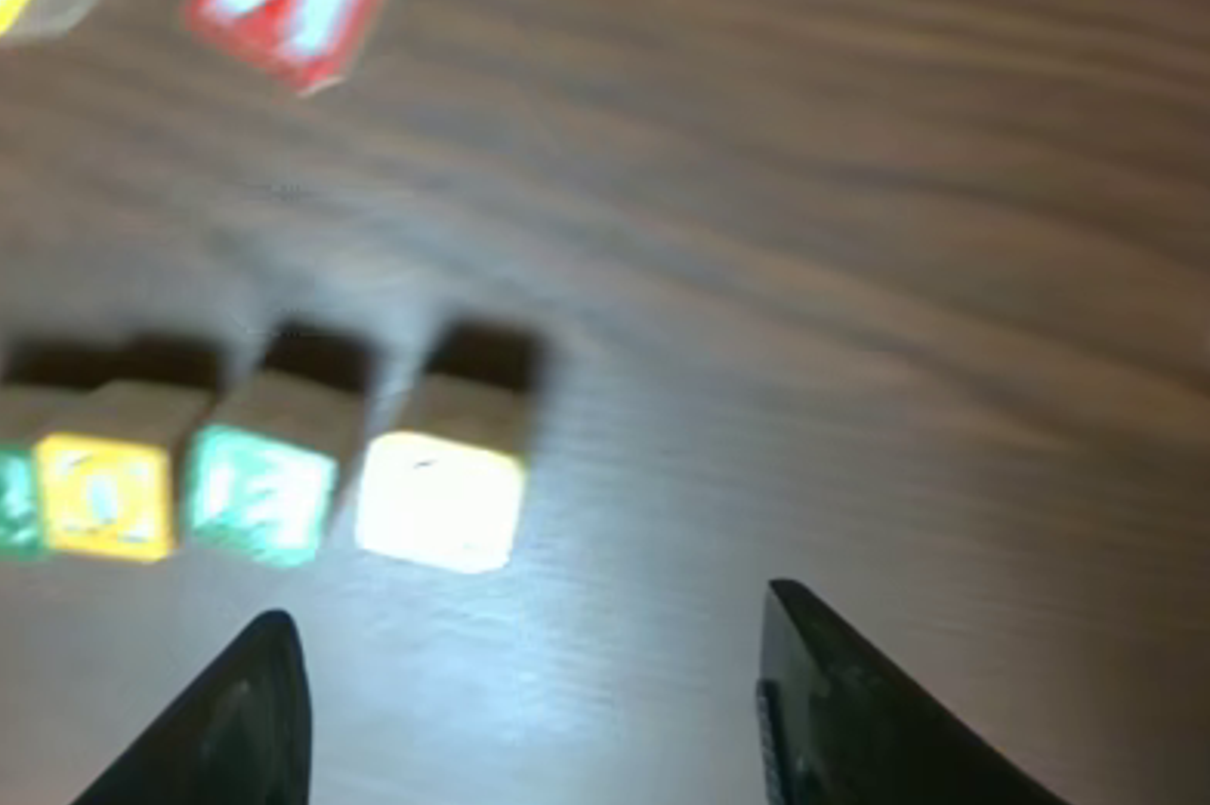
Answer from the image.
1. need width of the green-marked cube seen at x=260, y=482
3.2 centimeters
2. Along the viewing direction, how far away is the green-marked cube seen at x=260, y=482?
22.0 centimeters
